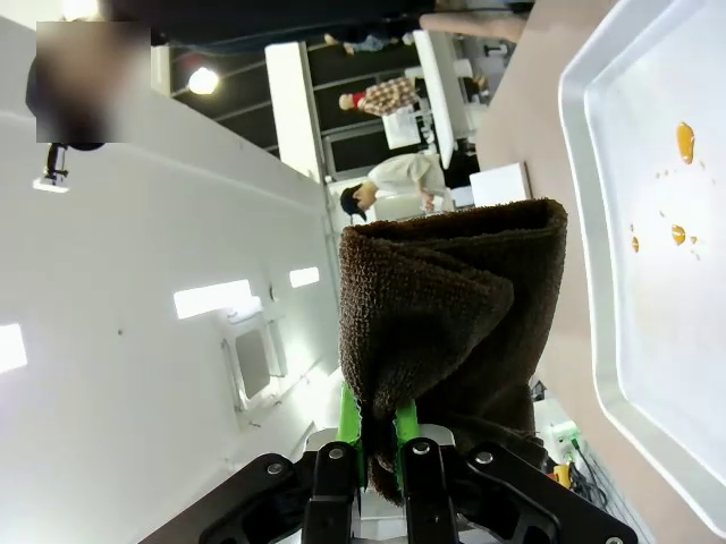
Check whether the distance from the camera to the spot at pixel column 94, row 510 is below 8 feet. Yes.
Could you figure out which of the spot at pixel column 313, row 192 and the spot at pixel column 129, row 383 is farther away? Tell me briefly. The spot at pixel column 313, row 192 sits farther back.
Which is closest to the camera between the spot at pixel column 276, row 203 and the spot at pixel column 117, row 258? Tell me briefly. The spot at pixel column 117, row 258 is in front.
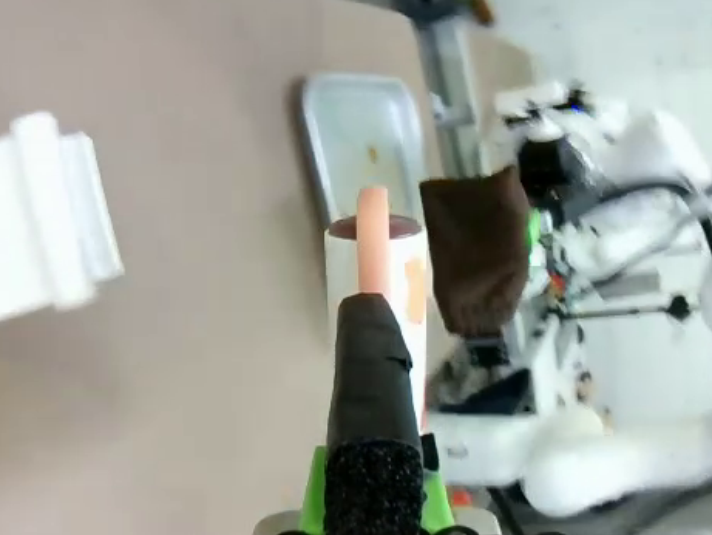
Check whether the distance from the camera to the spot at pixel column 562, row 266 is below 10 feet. Yes.
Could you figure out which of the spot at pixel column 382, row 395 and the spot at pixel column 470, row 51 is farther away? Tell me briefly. The spot at pixel column 470, row 51 sits farther back.
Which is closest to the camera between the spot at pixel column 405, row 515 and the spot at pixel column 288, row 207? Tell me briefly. The spot at pixel column 405, row 515 is in front.
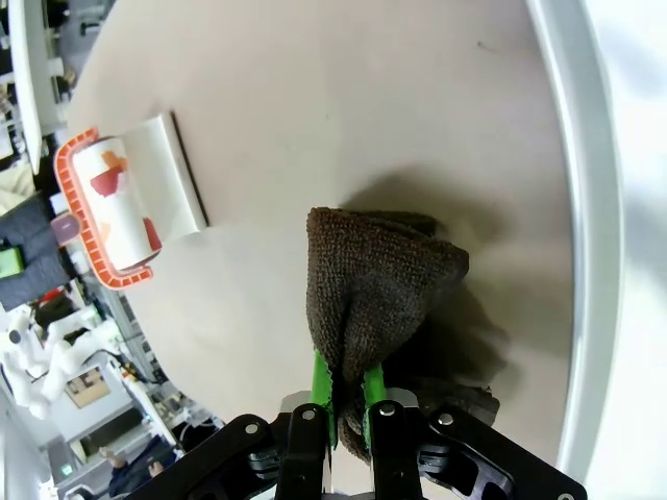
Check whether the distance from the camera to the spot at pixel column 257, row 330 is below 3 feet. Yes.
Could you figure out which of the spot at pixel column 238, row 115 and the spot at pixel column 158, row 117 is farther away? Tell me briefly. The spot at pixel column 158, row 117 sits farther back.
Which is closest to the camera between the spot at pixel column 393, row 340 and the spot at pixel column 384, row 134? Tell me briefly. The spot at pixel column 393, row 340 is in front.
